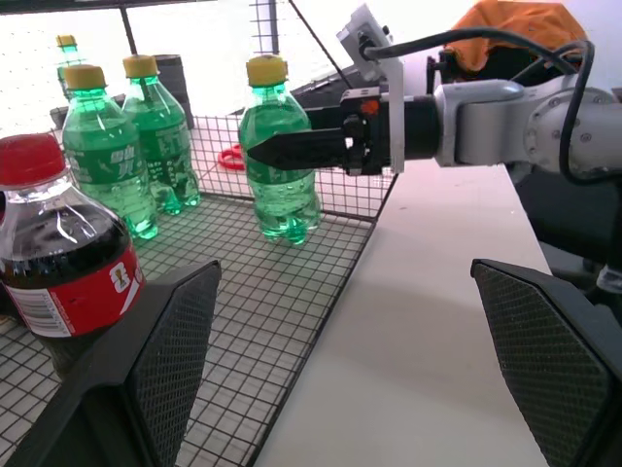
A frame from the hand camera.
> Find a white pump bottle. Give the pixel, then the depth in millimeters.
I can't answer that: there isn't a white pump bottle in the photo.
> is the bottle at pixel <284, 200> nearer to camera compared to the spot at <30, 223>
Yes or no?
No
